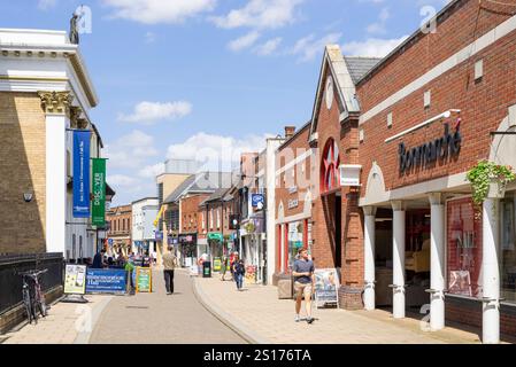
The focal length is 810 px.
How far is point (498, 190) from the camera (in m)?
12.777
